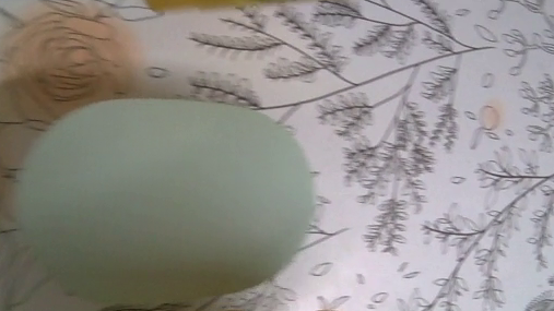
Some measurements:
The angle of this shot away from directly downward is 25°.
